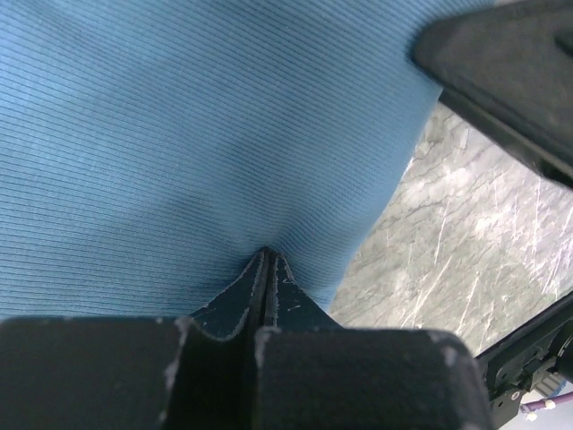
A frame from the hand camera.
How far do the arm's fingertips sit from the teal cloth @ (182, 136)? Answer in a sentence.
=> The gap is 6.2 cm.
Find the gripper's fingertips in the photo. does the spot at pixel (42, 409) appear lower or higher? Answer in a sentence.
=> In the photo, the spot at pixel (42, 409) appears lower than the gripper's fingertips.
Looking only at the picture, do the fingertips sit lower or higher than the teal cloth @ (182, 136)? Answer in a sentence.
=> The fingertips are lower in the picture.
